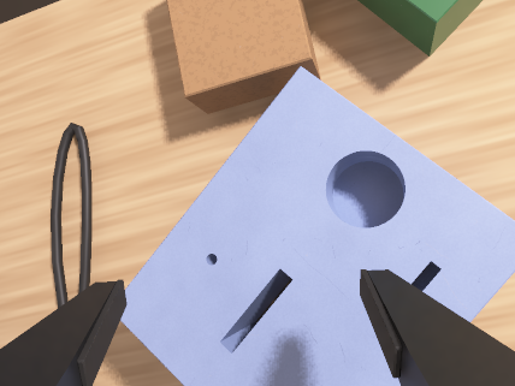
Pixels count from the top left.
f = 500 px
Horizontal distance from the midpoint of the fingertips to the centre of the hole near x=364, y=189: 4.6 centimeters
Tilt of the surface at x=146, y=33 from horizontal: 0 deg
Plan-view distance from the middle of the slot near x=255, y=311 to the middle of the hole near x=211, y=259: 2.7 centimeters
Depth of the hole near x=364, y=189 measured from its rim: 2.5 centimeters
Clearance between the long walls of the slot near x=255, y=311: 0.7 centimeters
